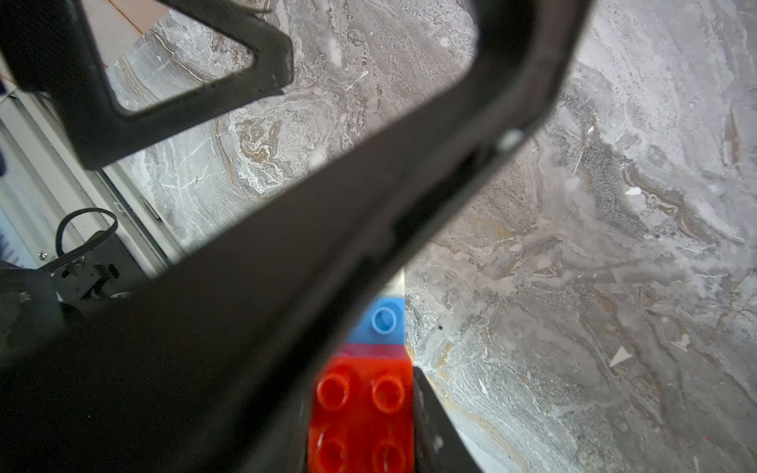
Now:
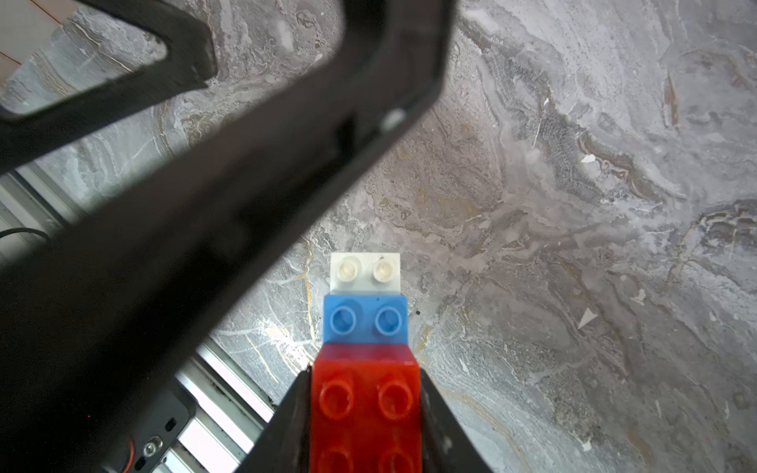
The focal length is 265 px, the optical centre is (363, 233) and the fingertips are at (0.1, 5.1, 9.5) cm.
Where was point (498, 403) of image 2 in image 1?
[516, 431]
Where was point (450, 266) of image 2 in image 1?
[477, 286]
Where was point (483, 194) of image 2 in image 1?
[517, 217]
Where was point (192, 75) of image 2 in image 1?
[272, 82]
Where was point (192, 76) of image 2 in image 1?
[271, 84]
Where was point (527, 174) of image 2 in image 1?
[565, 201]
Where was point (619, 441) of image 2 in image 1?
out of view
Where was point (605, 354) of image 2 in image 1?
[638, 397]
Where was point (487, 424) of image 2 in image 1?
[504, 451]
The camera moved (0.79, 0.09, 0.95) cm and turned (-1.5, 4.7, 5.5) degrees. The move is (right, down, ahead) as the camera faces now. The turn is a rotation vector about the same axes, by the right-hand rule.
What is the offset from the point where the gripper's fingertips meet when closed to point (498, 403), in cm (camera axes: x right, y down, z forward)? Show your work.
In image 1: (516, 431)
Lens distortion: small
Corrected for the turn = (516, 431) rotated by (1.5, -4.7, -5.5) degrees = (502, 399)
Parallax in x = 502 - 498 = 4 px, too small to triangulate
Depth by eye ≈ 22.0 cm
Right of the camera ≈ 11.2 cm
Down from the camera ≈ 13.2 cm
Offset = (right, down, depth) - fingertips = (11.2, 13.2, 22.0) - (0.1, 5.1, 9.5) = (11.1, 8.1, 12.5) cm
Would the fingertips close on that exact spot? no
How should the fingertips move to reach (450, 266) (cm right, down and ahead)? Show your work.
In image 1: (477, 286)
Lens distortion: small
Corrected for the turn = (477, 286) rotated by (1.5, -4.7, -5.5) degrees = (456, 268)
Parallax in x = 456 - 450 = 6 px, too small to triangulate
Depth by eye ≈ 23.4 cm
Right of the camera = (x - centre x) · depth / focal length = (450 - 363) · 23.4 / 265 = 7.7 cm
Down from the camera = (y - centre y) · depth / focal length = (266 - 233) · 23.4 / 265 = 2.9 cm
Offset = (right, down, depth) - fingertips = (7.7, 2.9, 23.4) - (0.1, 5.1, 9.5) = (7.6, -2.2, 13.9) cm
Would the fingertips close on that exact spot? no
